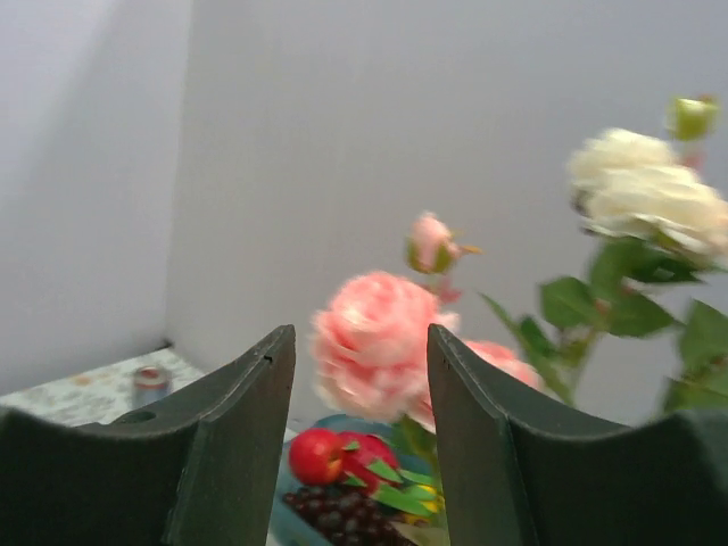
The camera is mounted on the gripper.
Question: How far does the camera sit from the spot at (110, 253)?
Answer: Estimated at 84.4 centimetres.

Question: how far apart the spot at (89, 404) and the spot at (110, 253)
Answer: approx 27.9 centimetres

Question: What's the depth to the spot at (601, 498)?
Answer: Looks like 4.5 centimetres.

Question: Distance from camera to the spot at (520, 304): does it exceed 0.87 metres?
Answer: nope

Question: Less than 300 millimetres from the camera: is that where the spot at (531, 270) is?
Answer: nope

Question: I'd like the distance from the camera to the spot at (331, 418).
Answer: I'd estimate 71.7 centimetres.

